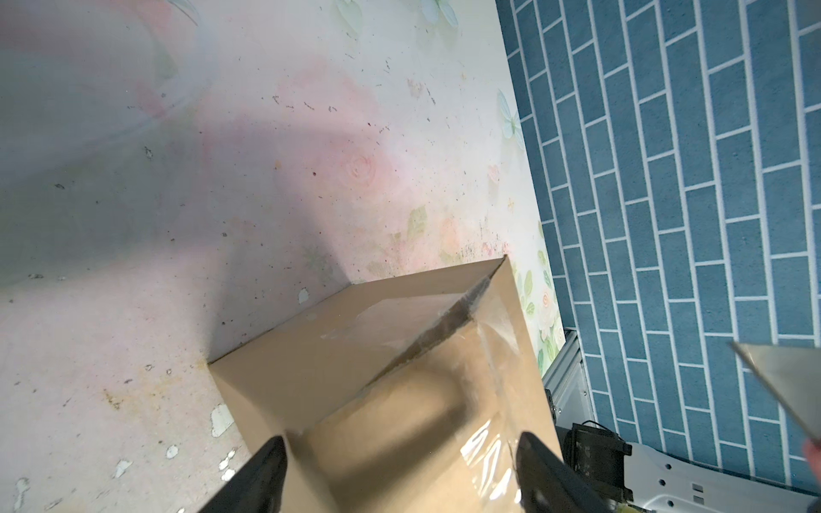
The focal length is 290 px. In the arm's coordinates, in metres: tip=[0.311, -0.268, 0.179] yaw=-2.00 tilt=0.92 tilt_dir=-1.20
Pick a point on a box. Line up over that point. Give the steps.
Box: pixel (394, 381)
Where the gripper would land: (396, 447)
Gap right in the image ~ -0.002 m
Gap up in the image ~ 0.019 m
Image right, in the arm's axes = (cos(yaw), sin(yaw)) = (cos(-2.00), sin(-2.00)) = (-0.416, -0.909)
Image up, in the arm's axes = (-sin(yaw), cos(yaw)) = (0.909, -0.416)
Move = gap right * image right + gap up * image up = -0.002 * (-0.416, -0.909) + 0.019 * (0.909, -0.416) = (0.018, -0.006) m
New position = tip + move = (0.311, -0.268) + (0.018, -0.006) = (0.329, -0.274) m
Distance to move = sqrt(0.018**2 + (-0.006)**2) = 0.019 m
Already lined up (within 0.02 m)? 0.019 < 0.02, so yes
